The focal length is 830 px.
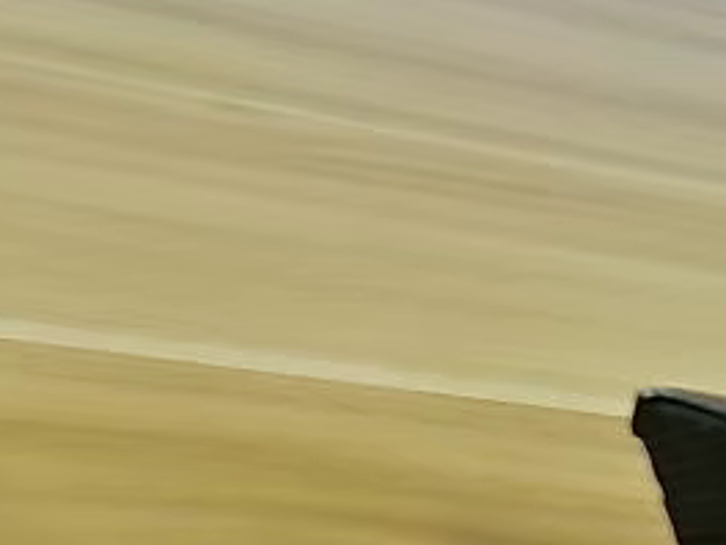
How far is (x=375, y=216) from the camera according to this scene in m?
0.208

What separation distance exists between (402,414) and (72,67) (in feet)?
0.460

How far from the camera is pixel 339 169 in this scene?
0.221 meters

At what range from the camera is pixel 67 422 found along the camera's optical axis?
120 mm

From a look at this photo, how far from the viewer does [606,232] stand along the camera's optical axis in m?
0.240

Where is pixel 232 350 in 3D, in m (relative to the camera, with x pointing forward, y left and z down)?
(0.147, 0.023, 0.014)

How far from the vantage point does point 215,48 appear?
26.2cm

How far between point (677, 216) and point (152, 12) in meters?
0.173

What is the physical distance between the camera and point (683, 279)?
0.230 m

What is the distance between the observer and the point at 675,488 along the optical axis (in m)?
0.097

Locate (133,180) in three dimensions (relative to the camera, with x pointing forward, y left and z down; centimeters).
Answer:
(18.5, 5.2, -2.1)

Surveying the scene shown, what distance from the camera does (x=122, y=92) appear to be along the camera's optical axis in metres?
0.218

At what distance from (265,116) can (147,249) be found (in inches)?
3.15

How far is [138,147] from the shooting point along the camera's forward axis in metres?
0.197

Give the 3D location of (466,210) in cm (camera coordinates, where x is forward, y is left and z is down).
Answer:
(22.6, -2.6, -1.6)

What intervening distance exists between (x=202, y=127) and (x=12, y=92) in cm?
4.9
